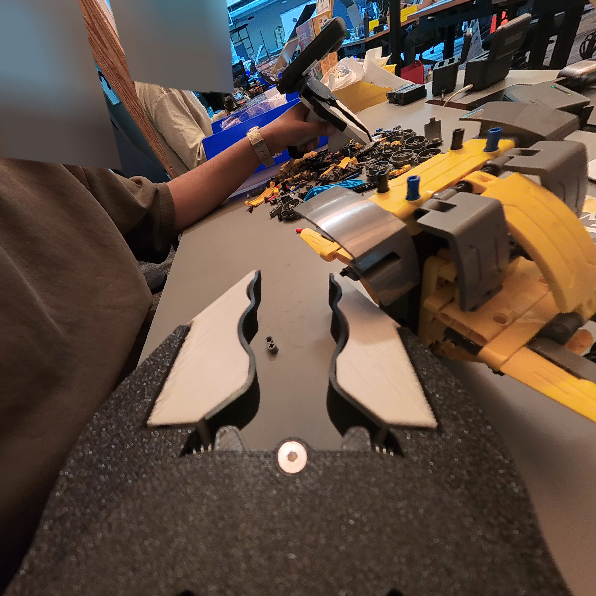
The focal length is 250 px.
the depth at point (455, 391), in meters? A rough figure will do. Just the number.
0.07
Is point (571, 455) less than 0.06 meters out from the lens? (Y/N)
N
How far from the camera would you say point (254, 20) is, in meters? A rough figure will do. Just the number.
4.42
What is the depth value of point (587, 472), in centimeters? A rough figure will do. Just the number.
12
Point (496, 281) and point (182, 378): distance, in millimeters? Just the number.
116
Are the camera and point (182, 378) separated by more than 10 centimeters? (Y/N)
N
